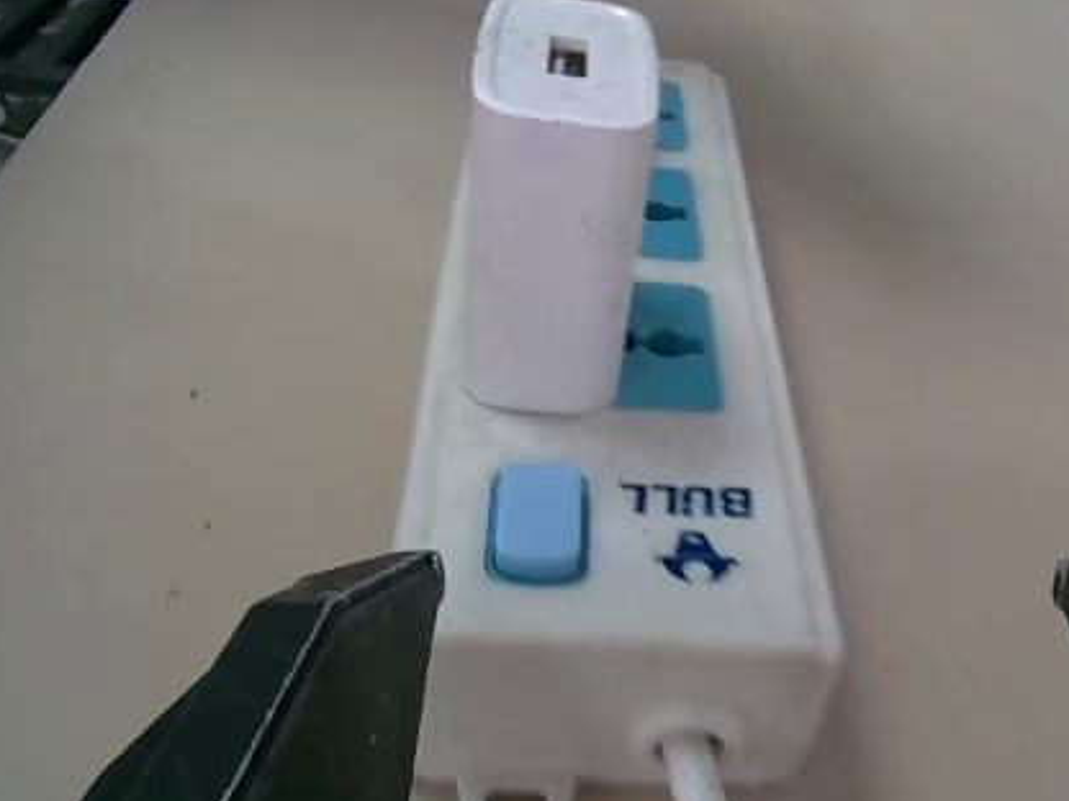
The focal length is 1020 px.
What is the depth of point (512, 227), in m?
0.129
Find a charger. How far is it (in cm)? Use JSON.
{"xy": [553, 204], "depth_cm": 12.7}
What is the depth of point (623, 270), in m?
0.136
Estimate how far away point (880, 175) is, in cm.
29.6
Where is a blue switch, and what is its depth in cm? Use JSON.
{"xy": [535, 525], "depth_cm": 13.2}
